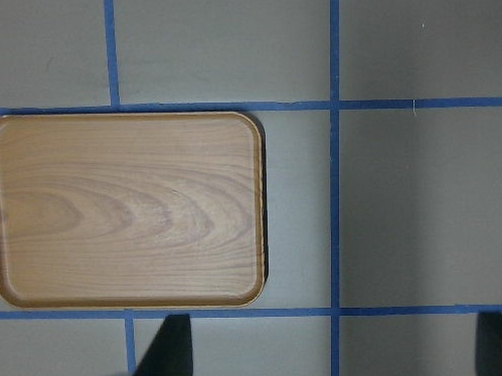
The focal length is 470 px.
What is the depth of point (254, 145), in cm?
51.8
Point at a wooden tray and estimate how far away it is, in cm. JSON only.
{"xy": [121, 210], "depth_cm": 52.7}
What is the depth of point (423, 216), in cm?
52.8
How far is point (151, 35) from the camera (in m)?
0.505
